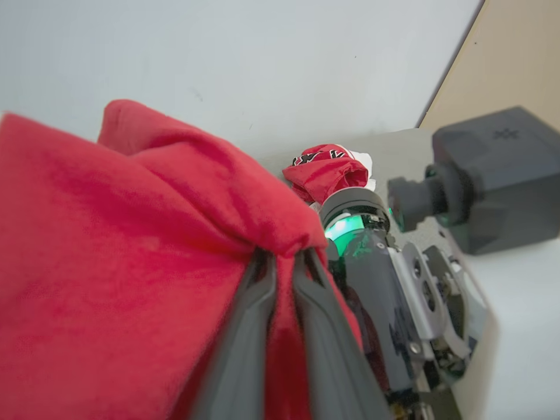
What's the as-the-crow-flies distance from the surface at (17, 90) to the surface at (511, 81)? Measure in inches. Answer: Close to 70.8 inches.
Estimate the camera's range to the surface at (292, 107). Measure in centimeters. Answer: Estimated at 82.1 centimeters.
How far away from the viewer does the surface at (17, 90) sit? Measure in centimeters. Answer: It's about 38.4 centimeters away.
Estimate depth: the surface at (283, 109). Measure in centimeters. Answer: 79.8 centimeters.
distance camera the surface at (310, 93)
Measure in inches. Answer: Looks like 33.2 inches.
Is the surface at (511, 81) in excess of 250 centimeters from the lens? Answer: No.
